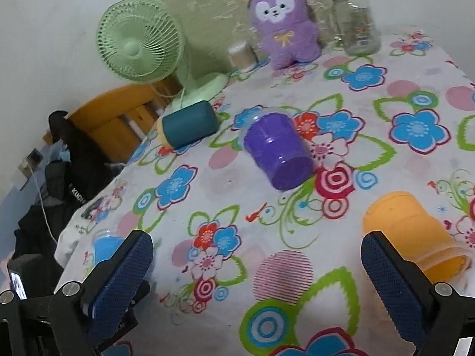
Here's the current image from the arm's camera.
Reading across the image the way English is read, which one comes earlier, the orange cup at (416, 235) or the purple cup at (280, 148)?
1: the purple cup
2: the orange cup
1
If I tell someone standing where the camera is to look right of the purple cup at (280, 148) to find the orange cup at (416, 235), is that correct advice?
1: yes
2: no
1
